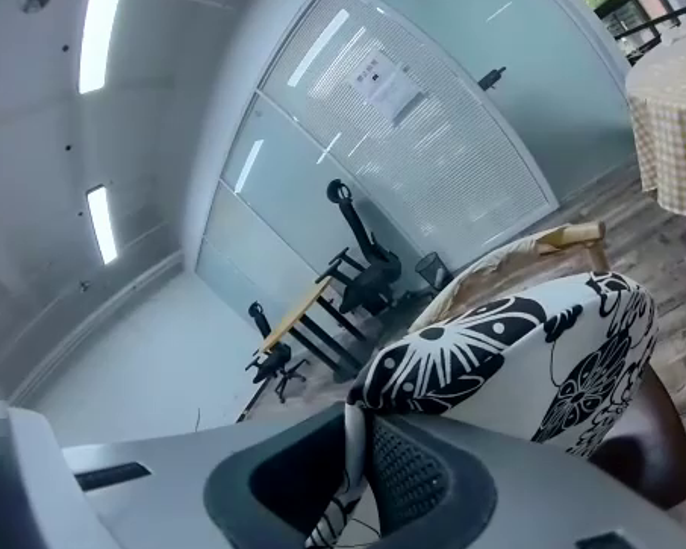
Operator: Is the camera more than 3 ft away from the surface at (376,166)? Return a boolean.
Robot: True
Operator: What distance separates the surface at (274,313) from the camera (feet)? Roughly is fine.
Robot: Roughly 11 ft from the viewpoint.
Operator: distance from camera to the surface at (435,87) (feet)? Roughly is fine.
Robot: 4 ft or so.
Operator: What's nearer the camera in this picture, the surface at (209,381) or the surface at (358,340)?
Robot: Going with the surface at (358,340).
Operator: Given 21 ft, is the surface at (238,235) nearer the camera than that? Return a boolean.
Robot: True
Operator: I'm wondering how far the surface at (358,340) is from the surface at (376,166). [feet] Roughly is fine.
Robot: It's about 6 ft.
Operator: i need the depth for the surface at (311,282)
[feet] Roughly is fine.
Robot: The surface at (311,282) sits about 9 ft away.
Operator: Length of the straight line joining the surface at (435,87) and the surface at (209,381) (feet)? Roughly is fine.
Robot: About 15 ft, straight-line.
